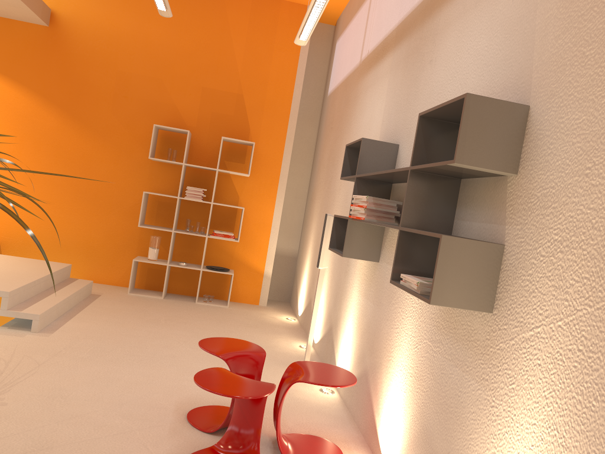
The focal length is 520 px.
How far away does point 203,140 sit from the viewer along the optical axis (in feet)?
21.4

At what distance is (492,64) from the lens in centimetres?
230

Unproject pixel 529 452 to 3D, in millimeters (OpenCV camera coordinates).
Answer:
(709, 704, 1636)

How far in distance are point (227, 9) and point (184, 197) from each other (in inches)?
94.9

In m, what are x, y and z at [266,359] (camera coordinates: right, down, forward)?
(-0.31, 1.13, 4.50)

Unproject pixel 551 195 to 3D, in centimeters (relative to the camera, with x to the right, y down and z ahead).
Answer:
(82, -10, 173)

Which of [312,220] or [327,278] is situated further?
[312,220]

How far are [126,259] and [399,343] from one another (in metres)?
4.51

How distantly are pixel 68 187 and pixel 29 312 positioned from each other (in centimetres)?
252

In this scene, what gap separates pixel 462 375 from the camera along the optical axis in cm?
213

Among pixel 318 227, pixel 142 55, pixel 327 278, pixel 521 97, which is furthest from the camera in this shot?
pixel 142 55

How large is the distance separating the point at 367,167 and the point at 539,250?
1.77m

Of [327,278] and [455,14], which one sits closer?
[455,14]

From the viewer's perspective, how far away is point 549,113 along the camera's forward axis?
5.96 feet

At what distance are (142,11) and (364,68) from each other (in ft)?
10.2

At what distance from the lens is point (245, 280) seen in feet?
22.0

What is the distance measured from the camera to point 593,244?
150cm

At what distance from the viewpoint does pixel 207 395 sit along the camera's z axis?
3.48m

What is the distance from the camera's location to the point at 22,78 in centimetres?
619

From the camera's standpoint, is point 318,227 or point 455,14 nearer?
point 455,14

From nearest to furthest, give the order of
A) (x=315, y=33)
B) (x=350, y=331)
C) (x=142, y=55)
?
(x=350, y=331)
(x=142, y=55)
(x=315, y=33)

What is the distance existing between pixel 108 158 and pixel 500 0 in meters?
5.19

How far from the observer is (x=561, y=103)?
176 centimetres
